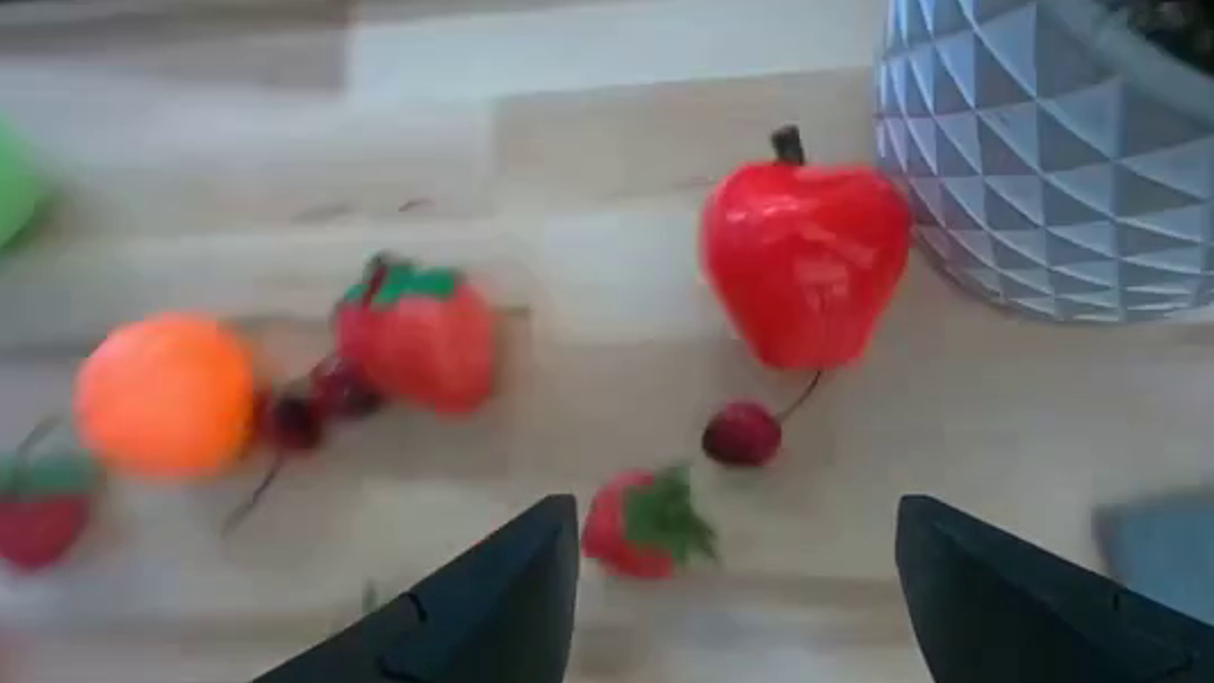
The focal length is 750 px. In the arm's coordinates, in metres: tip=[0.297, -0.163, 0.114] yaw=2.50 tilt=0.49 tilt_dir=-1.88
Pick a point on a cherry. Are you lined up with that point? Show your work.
Cherry: pixel (739, 433)
Going straight down, the gripper lands at: (788, 496)
Gap right in the picture ≈ -0.014 m
Gap up in the picture ≈ 0.018 m
Picture right, in the arm's axes = (cos(yaw), sin(yaw)) = (cos(2.50), sin(2.50)) = (-0.801, 0.598)
Picture up, in the arm's axes = (-sin(yaw), cos(yaw)) = (-0.598, -0.801)
Move = gap right × picture right + gap up × picture up = -0.014 × (-0.801, 0.598) + 0.018 × (-0.598, -0.801) = (0.000, -0.023) m
Goal = tip + move = (0.297, -0.163) + (0.000, -0.023) = (0.297, -0.186) m
Distance to move = √(0.000² + (-0.023)²) = 0.023 m
Lined up (within 0.02 m)? 0.023 ≥ 0.02, so no
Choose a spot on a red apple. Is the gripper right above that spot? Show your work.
Red apple: pixel (805, 253)
Going straight down, the gripper lands at: (788, 496)
Gap right in the picture ≈ 0.007 m
Gap up in the picture ≈ 0.063 m
Picture right, in the arm's axes = (cos(yaw), sin(yaw)) = (cos(2.50), sin(2.50)) = (-0.801, 0.598)
Picture up, in the arm's axes = (-sin(yaw), cos(yaw)) = (-0.598, -0.801)
Move = gap right × picture right + gap up × picture up = 0.007 × (-0.801, 0.598) + 0.063 × (-0.598, -0.801) = (-0.043, -0.046) m
Goal = tip + move = (0.297, -0.163) + (-0.043, -0.046) = (0.254, -0.209) m
Distance to move = √((-0.043)² + (-0.046)²) = 0.063 m
Lined up (within 0.02 m)? 0.063 ≥ 0.02, so no
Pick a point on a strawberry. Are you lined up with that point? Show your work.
Strawberry: pixel (641, 522)
Going straight down, the gripper lands at: (788, 496)
Gap right in the picture ≈ -0.040 m
Gap up in the picture ≈ -0.007 m
Picture right, in the arm's axes = (cos(yaw), sin(yaw)) = (cos(2.50), sin(2.50)) = (-0.801, 0.598)
Picture up, in the arm's axes = (-sin(yaw), cos(yaw)) = (-0.598, -0.801)
Move = gap right × picture right + gap up × picture up = -0.040 × (-0.801, 0.598) + (-0.007) × (-0.598, -0.801) = (0.036, -0.018) m
Goal = tip + move = (0.297, -0.163) + (0.036, -0.018) = (0.333, -0.181) m
Distance to move = √(0.036² + (-0.018)²) = 0.040 m
Lined up (within 0.02 m)? 0.040 ≥ 0.02, so no
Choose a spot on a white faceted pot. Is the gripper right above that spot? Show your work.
White faceted pot: pixel (1124, 151)
Going straight down, the gripper lands at: (788, 496)
Gap right in the picture ≈ 0.060 m
Gap up in the picture ≈ 0.061 m
Picture right, in the arm's axes = (cos(yaw), sin(yaw)) = (cos(2.50), sin(2.50)) = (-0.801, 0.598)
Picture up, in the arm's axes = (-sin(yaw), cos(yaw)) = (-0.598, -0.801)
Move = gap right × picture right + gap up × picture up = 0.060 × (-0.801, 0.598) + 0.061 × (-0.598, -0.801) = (-0.085, -0.013) m
Goal = tip + move = (0.297, -0.163) + (-0.085, -0.013) = (0.212, -0.176) m
Distance to move = √((-0.085)² + (-0.013)²) = 0.086 m
Lined up (within 0.02 m)? 0.086 ≥ 0.02, so no
